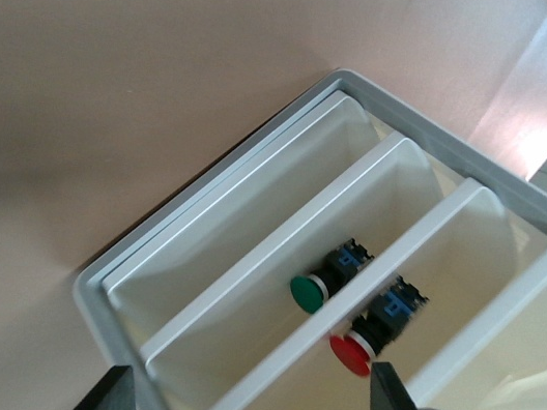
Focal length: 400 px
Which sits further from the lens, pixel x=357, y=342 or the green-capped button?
the green-capped button

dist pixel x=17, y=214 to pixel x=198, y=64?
5.9 inches

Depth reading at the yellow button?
I can't tell, because I don't see any yellow button.

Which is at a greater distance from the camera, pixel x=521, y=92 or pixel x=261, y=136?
pixel x=521, y=92

